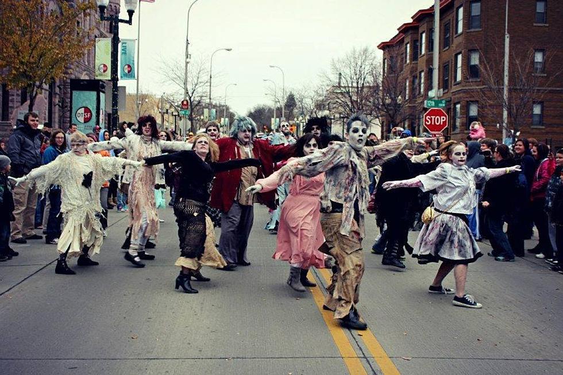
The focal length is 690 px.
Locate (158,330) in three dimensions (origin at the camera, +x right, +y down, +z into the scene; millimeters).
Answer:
(-1177, 1366, 6602)

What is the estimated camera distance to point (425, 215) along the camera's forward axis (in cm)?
841

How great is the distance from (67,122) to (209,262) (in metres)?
37.8

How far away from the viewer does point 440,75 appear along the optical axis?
46594 mm

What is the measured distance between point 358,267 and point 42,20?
19.9 meters

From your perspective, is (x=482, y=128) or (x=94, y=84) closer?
(x=482, y=128)

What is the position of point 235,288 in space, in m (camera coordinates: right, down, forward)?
(-0.57, 1.27, 8.66)

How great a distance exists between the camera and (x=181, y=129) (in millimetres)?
51844

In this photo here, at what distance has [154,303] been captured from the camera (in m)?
7.75

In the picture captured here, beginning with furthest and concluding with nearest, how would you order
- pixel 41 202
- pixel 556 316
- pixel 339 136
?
1. pixel 41 202
2. pixel 339 136
3. pixel 556 316

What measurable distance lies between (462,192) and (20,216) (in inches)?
319

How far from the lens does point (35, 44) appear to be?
22.5 metres

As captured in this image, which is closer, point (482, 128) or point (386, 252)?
point (386, 252)

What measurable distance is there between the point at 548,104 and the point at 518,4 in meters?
6.14

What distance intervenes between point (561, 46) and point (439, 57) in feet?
27.2

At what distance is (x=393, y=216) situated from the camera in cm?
1057

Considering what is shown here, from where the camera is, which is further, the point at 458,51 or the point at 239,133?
the point at 458,51

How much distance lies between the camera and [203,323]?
6875mm

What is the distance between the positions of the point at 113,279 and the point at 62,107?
28.3 m

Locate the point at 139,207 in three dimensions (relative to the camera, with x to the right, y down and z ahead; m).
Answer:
(-2.10, 0.30, 10.27)

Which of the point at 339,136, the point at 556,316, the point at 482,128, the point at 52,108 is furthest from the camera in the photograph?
the point at 52,108

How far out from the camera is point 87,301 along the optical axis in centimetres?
782

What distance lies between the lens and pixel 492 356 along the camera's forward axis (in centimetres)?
596
